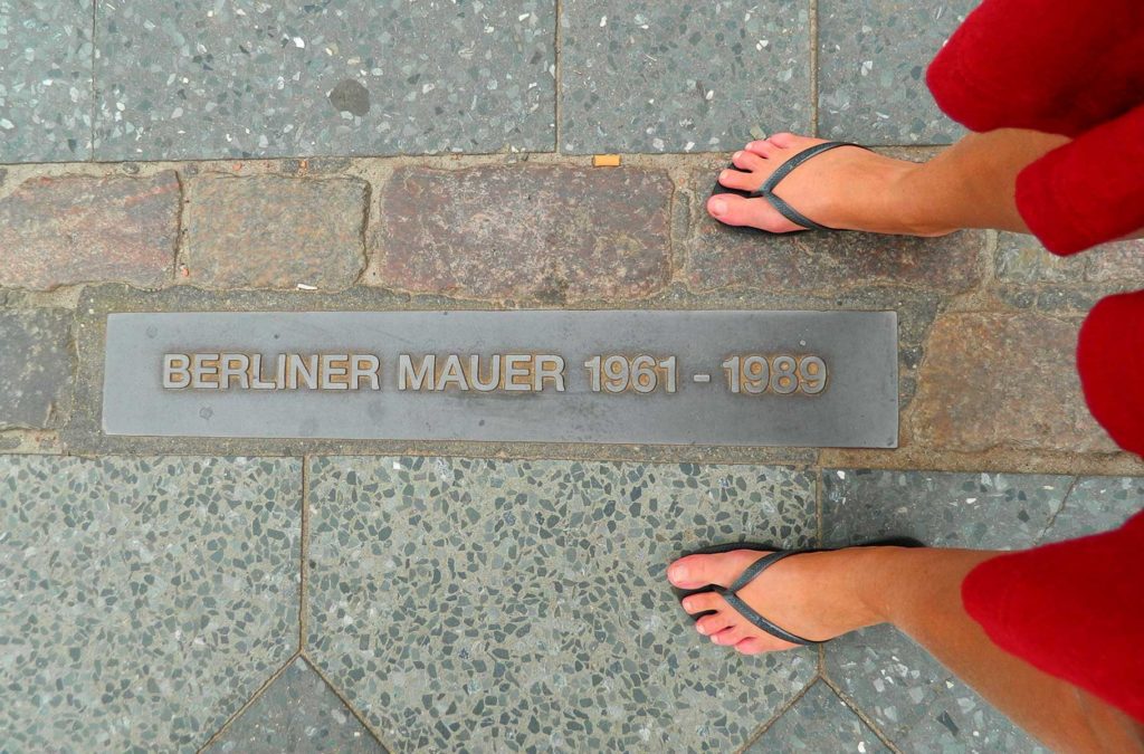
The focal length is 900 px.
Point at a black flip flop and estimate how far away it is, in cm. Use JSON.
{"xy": [760, 569], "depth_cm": 87.9}
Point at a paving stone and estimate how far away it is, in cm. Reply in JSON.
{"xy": [823, 257], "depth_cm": 91.4}
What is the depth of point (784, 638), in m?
0.876
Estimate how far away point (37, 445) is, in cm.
96.8
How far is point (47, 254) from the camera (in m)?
0.973
